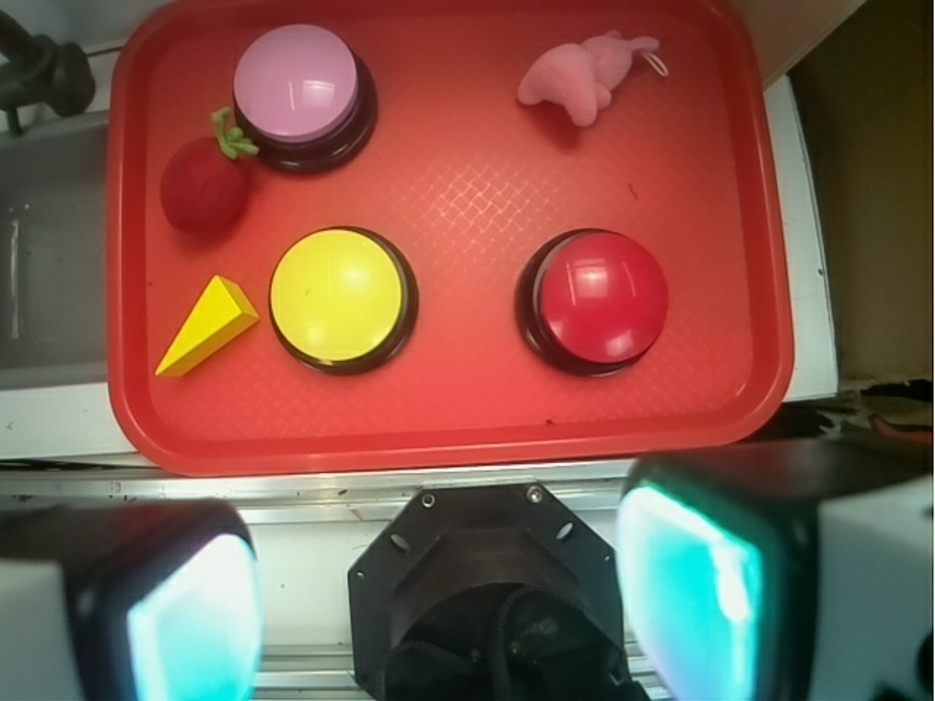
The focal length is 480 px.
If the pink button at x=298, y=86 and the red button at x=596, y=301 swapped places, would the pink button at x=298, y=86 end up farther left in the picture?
no
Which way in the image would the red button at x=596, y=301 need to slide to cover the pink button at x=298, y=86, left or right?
left
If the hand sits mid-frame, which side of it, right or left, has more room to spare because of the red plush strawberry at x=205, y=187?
right
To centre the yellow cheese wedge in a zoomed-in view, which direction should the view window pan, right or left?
left
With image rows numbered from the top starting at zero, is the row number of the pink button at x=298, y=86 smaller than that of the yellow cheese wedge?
yes
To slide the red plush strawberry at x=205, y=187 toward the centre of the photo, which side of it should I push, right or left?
left
